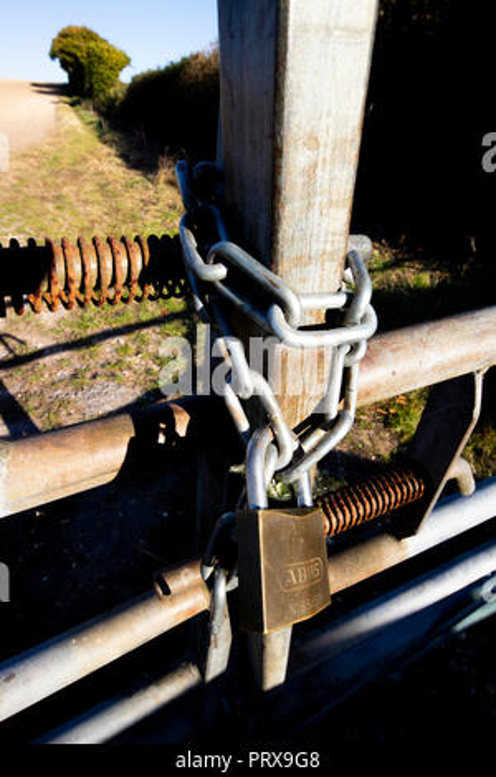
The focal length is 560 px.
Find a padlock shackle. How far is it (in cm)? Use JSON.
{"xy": [267, 470], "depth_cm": 22.2}
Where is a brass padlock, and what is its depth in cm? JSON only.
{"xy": [281, 567], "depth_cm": 22.3}
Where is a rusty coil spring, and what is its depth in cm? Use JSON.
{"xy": [371, 498], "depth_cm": 33.2}
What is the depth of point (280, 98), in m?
0.18
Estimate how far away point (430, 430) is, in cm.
37.3
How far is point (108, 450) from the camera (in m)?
0.25
